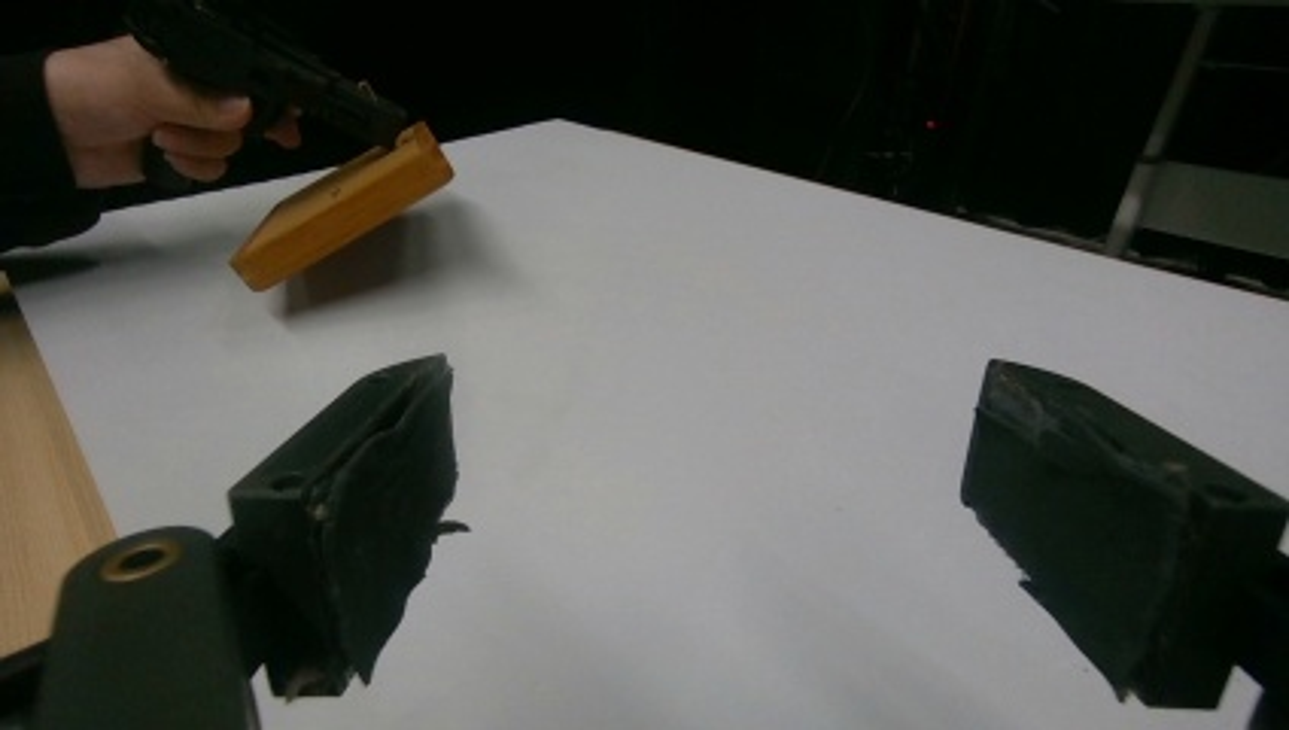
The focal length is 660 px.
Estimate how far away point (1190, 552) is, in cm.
6.0
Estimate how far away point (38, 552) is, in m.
0.225
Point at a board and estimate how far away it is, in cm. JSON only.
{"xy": [345, 208], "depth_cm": 34.4}
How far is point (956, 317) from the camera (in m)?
0.357
